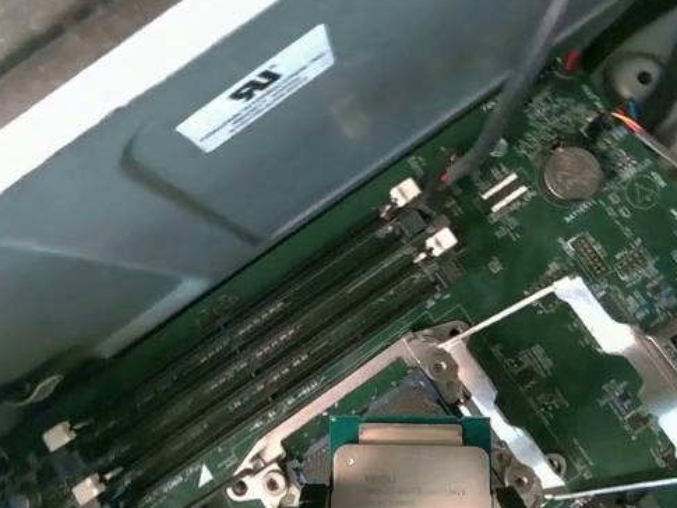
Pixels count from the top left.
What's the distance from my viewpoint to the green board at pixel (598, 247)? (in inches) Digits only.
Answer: 7.7
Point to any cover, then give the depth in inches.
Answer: (659, 366), 5.3 inches
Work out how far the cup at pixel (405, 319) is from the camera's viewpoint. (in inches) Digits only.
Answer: Cup not found.
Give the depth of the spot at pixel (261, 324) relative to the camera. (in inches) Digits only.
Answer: 7.9
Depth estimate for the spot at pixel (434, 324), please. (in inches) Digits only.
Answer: 7.8
